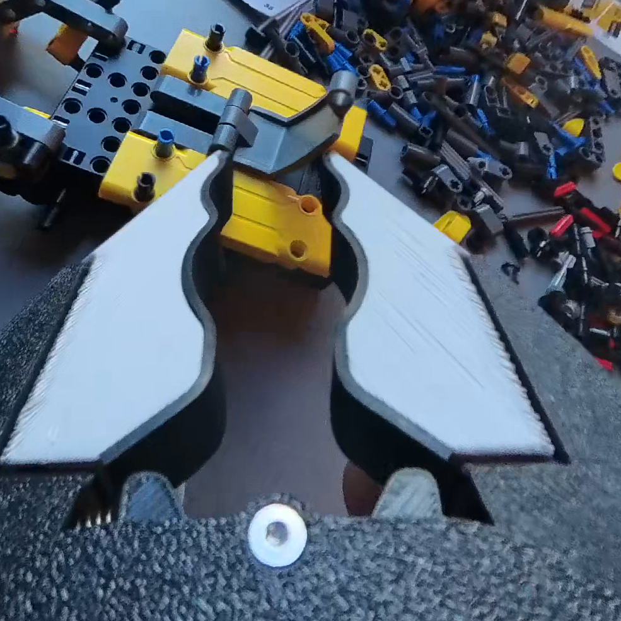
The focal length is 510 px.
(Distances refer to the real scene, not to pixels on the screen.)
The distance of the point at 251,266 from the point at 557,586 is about 141 mm.
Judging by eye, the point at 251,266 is 182 mm from the camera.
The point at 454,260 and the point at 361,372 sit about 33 mm from each other.
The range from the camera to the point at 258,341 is 177 mm.
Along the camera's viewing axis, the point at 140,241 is 97 mm out.
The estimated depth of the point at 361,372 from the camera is 78 mm.
